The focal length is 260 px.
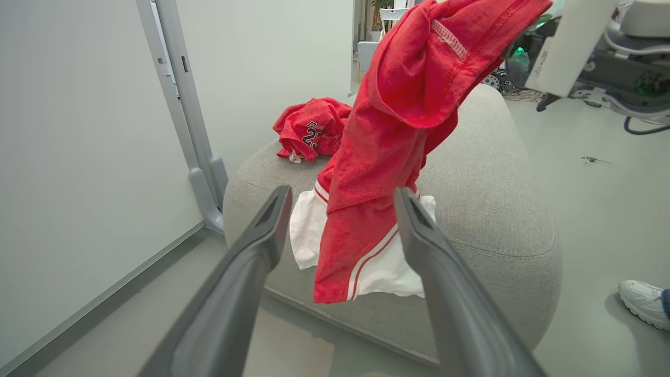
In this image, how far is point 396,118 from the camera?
0.695 ft

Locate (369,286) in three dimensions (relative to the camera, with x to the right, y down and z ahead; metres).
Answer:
(0.041, 0.108, 0.316)

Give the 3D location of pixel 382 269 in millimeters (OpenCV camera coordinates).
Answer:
(57, 87, 314)

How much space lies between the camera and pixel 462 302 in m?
0.071

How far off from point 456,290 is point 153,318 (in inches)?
28.29

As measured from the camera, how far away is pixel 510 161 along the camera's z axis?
18.64 inches

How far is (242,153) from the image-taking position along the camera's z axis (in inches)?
32.73

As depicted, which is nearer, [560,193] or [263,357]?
[263,357]

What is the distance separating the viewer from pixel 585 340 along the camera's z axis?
21.19 inches

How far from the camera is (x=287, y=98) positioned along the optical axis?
96.6 cm

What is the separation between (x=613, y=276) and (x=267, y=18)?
1.295 meters

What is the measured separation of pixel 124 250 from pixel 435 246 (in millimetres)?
714

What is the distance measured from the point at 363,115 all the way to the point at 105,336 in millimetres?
718

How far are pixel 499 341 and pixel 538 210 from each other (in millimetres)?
394

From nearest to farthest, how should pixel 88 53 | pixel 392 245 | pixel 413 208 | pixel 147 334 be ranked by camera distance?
pixel 413 208 → pixel 392 245 → pixel 88 53 → pixel 147 334

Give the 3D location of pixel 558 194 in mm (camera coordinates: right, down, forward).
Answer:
(986, -22, 1091)

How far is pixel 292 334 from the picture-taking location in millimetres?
548

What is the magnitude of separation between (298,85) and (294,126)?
68.6cm

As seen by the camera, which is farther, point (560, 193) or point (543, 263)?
point (560, 193)

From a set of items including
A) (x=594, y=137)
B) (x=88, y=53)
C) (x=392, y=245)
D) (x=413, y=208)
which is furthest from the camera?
(x=594, y=137)

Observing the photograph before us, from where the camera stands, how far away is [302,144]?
0.415 meters

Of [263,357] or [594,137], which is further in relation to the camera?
[594,137]

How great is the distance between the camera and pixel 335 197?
26.7 centimetres
